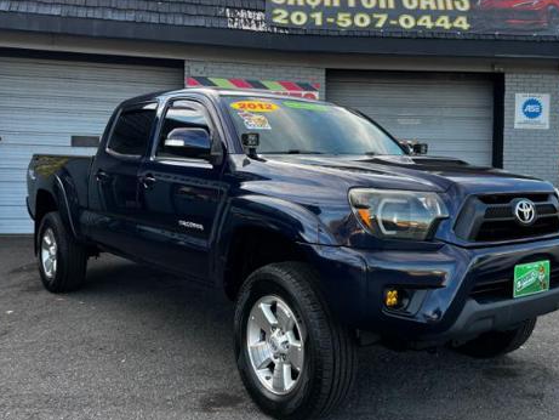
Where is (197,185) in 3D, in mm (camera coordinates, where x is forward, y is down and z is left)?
(4010, -161, 527)

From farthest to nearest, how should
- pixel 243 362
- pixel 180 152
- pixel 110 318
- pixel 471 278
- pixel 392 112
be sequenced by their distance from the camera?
pixel 392 112
pixel 110 318
pixel 180 152
pixel 243 362
pixel 471 278

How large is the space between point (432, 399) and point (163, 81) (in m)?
8.17

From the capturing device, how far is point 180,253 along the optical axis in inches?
164

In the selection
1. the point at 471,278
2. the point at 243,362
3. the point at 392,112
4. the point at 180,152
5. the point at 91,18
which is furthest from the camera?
the point at 392,112

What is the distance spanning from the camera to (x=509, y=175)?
133 inches

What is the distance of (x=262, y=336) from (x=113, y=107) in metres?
7.80

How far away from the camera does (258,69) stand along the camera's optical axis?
34.1ft

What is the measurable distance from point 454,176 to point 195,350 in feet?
7.59

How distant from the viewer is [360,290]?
9.40 ft

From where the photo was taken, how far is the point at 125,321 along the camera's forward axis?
5.23m

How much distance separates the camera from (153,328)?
5.03 m

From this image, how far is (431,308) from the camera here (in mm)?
2799

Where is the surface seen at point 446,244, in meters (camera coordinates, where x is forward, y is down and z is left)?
(2.91, 0.17, -0.80)

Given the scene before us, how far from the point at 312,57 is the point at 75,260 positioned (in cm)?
595

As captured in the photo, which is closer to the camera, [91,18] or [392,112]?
[91,18]

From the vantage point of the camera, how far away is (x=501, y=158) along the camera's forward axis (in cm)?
1061

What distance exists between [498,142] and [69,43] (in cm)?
736

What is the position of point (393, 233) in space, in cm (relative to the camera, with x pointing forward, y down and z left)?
(295, 11, -55)

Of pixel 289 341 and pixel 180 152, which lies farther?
pixel 180 152

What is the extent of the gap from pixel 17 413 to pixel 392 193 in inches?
91.2

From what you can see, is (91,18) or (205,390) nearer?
(205,390)

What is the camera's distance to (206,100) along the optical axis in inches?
166
